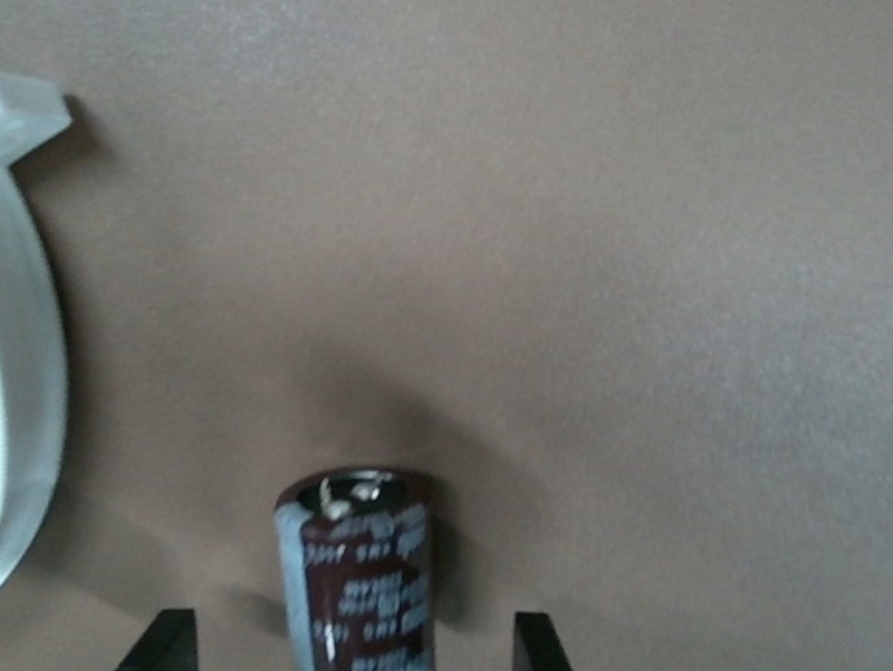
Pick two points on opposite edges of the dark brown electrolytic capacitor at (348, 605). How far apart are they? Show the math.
Real size ~ 2.8 cm
Opposite edges: (287, 607), (432, 603)
Size in the image = sqrt((432 - 287)**2 + (607 - 603)**2) = 145 px
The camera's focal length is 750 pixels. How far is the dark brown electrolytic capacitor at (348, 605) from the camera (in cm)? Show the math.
Distance from the camera = focal length * real size / size in the image = 750 * 2.8 / 145 = 14.5 cm
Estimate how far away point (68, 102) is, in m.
0.14
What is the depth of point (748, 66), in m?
0.13
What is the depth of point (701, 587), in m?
0.16
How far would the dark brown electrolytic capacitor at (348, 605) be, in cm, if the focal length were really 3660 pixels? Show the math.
Distance from the camera = focal length * real size / size in the image = 3660 * 2.8 / 145 = 70.7 cm
